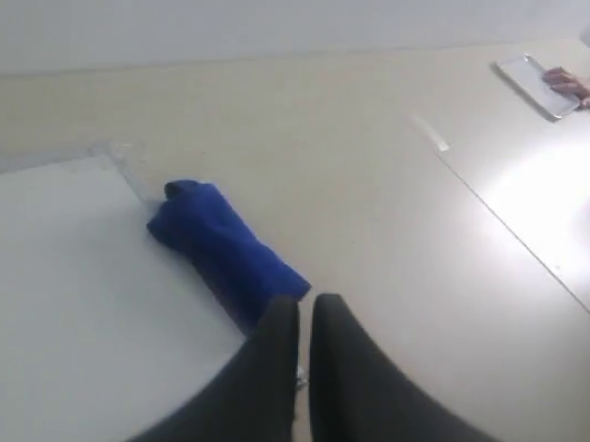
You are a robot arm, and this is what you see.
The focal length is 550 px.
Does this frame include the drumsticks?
No
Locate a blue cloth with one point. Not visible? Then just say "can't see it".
(225, 251)
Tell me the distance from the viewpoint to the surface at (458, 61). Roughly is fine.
About 1181 millimetres
